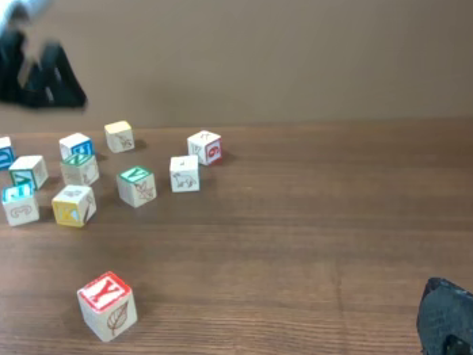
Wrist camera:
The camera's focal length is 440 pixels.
The arm's lateral step to align the jaws with the pale letter cube seen at (107,305) is 70 millimetres left.
In the wrist view, the vertical jog that puts the tool tip in line with the pale letter cube seen at (107,305) is 162 millimetres down.
In camera coordinates, the pale letter cube seen at (107,305) has a depth of 305 millimetres.
